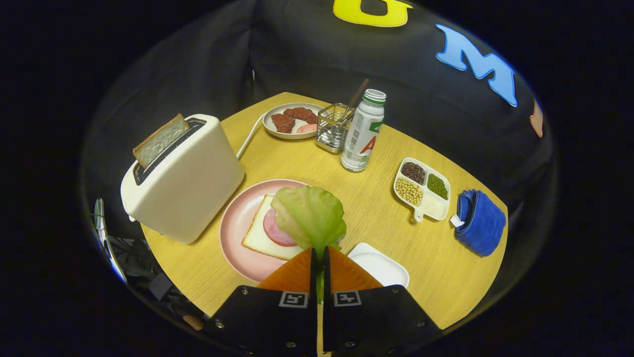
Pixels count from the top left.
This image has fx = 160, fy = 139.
Query: Where along the depth axis is the round pink ham slice at (275,232), counting from the camera? Reply in plain English.
Result: Maybe 248 millimetres.
Query: Depth-wise, how much farther is the round pink plate at (235,223) than the cream toaster at (185,178)? Reply in plain English.
Result: Looks like 86 millimetres.
Query: Need depth of the white rectangular tray at (381,265) from the camera. Reply in plain English.
Result: Depth: 226 millimetres.
